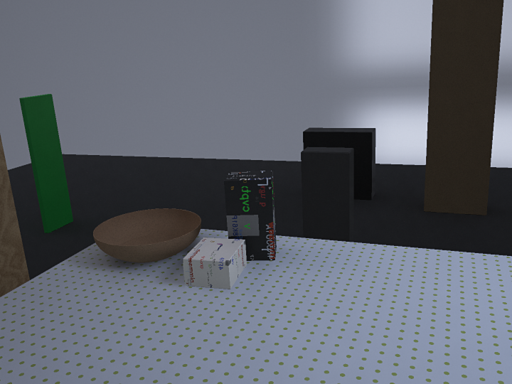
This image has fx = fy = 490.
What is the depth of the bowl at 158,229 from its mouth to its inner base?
3 centimetres
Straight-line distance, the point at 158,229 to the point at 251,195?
21 centimetres
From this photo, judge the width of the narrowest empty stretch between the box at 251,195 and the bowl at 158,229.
5 centimetres
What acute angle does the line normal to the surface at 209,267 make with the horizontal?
0 degrees
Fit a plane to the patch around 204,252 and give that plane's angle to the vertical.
90 degrees
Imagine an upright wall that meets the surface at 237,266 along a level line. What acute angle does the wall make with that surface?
0 degrees
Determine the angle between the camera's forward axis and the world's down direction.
74 degrees
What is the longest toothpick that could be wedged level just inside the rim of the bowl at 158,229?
15 centimetres
